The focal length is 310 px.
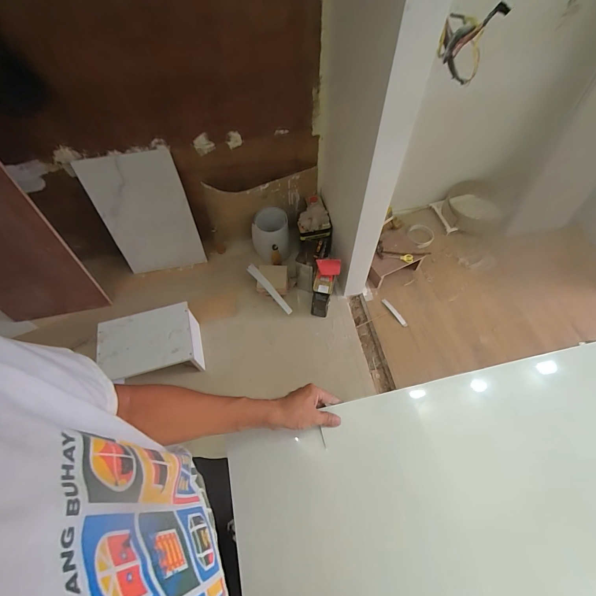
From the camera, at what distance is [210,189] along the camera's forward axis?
1486 mm

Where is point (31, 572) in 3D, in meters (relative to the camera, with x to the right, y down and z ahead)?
(-0.149, 0.153, 0.172)

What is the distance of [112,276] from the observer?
5.322ft

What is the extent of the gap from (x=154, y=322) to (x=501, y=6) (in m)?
1.488

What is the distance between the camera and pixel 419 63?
2.453ft

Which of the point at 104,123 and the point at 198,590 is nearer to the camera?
the point at 198,590

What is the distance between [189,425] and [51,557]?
0.243m

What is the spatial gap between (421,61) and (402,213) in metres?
1.206

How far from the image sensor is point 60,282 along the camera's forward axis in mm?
1387

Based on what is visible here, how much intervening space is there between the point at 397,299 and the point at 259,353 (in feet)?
2.531

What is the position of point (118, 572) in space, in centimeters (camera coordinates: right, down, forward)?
(-13.7, 21.0, 23.6)

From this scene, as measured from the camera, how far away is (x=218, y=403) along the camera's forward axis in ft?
1.500

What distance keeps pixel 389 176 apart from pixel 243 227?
841mm

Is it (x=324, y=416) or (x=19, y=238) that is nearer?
(x=324, y=416)

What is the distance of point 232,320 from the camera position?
1623 millimetres

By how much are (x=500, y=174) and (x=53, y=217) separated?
2.303 m

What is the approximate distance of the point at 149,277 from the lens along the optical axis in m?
1.689

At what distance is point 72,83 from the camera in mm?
1045

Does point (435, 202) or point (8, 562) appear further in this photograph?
point (435, 202)

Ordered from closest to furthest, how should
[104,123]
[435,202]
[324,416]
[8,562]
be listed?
[8,562]
[324,416]
[104,123]
[435,202]

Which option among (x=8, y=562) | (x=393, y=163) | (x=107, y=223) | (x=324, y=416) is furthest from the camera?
(x=107, y=223)

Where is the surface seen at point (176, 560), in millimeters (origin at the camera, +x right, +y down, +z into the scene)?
(-123, 265, 312)

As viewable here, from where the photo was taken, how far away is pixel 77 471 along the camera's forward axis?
9.42 inches
